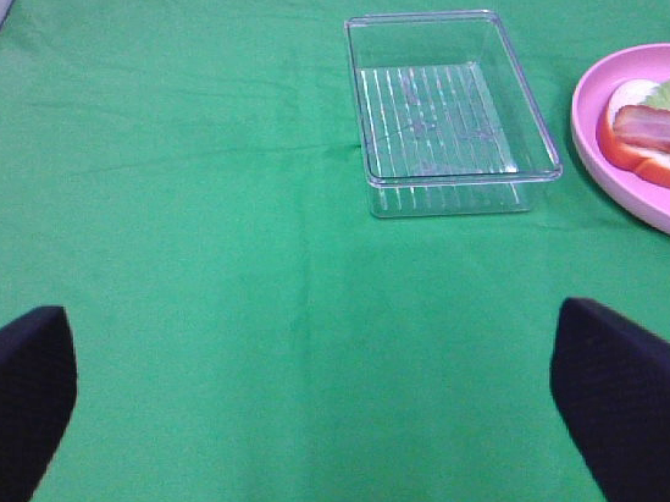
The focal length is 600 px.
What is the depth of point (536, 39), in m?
0.58
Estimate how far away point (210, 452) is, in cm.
34.0
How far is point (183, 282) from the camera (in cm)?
40.9
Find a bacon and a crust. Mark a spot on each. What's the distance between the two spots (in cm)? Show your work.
Bacon: pixel (641, 126), depth: about 44.6 cm
Crust: pixel (616, 152), depth: about 46.3 cm
Gap across the image: about 2.0 cm
Depth gap = 46.3 - 44.6 = 1.7 cm
Total distance = sqrt(gap across the image^2 + depth gap^2) = sqrt(2.0^2 + 1.7^2) = 2.6 cm
